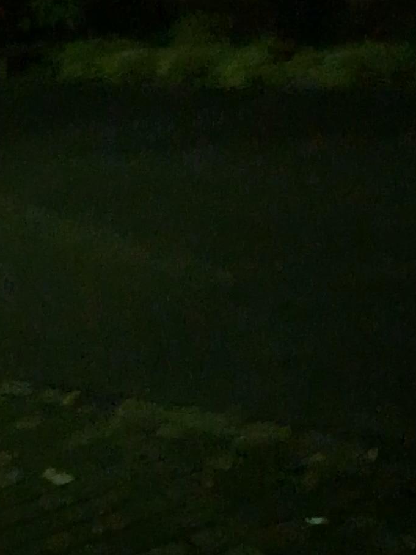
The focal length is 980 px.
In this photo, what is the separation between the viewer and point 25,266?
434 centimetres

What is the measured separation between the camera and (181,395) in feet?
10.4

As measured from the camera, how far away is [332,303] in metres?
3.86

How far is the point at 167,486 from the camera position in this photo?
2.66 meters

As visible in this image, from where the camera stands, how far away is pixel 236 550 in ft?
7.86

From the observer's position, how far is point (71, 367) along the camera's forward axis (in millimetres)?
3363

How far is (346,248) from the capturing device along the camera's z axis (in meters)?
4.46

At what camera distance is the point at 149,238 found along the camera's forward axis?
4.67 meters

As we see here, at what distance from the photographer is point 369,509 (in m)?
2.56
